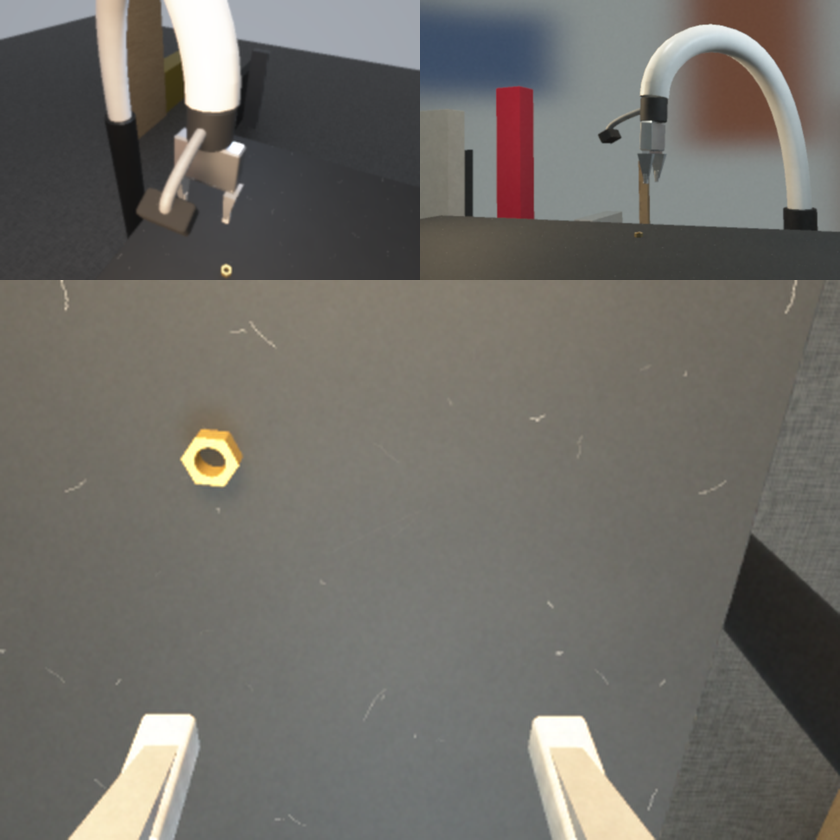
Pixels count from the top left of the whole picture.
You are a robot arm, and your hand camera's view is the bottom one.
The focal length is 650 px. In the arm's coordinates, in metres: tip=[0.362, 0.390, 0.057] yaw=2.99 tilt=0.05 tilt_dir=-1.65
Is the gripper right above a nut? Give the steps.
Nut: pixel (206, 471)
Spot straight below the gripper: (367, 489)
Gap right in the image ≈ -0.054 m
Gap up in the image ≈ 0.008 m
Image right, in the arm's axes = (cos(yaw), sin(yaw)) = (cos(2.99), sin(2.99)) = (-0.989, 0.151)
Image up, in the arm's axes = (-sin(yaw), cos(yaw)) = (-0.151, -0.989)
Move = gap right · image right + gap up · image up = -0.054 · (-0.989, 0.151) + 0.008 · (-0.151, -0.989) = (0.052, -0.016) m
Target = tip + move = (0.362, 0.390) + (0.052, -0.016) = (0.414, 0.374) m
Length of the move = √(0.052² + (-0.016)²) = 0.054 m
Lined up (within 0.02 m)? 0.054 ≥ 0.02, so no
